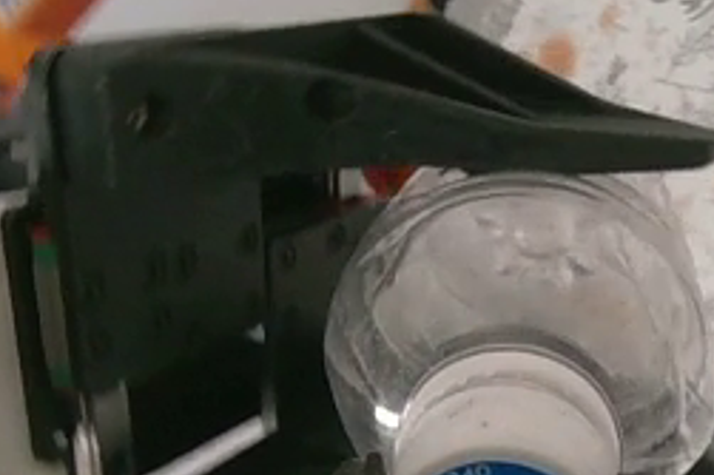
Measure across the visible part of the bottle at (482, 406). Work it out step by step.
Real size ≈ 6.6 cm
Edges: (339, 406), (709, 406)
Apparent size = 709 - 339 = 370 px
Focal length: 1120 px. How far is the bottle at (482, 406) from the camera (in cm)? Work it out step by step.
Distance = focal length × real size / apparent size = 1120 × 6.6 / 370 = 20.0 cm
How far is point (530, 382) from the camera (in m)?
0.150
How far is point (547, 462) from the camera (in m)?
0.135
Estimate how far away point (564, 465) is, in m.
0.136
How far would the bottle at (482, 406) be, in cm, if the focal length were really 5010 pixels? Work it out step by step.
Distance = focal length × real size / apparent size = 5010 × 6.6 / 370 = 89.4 cm
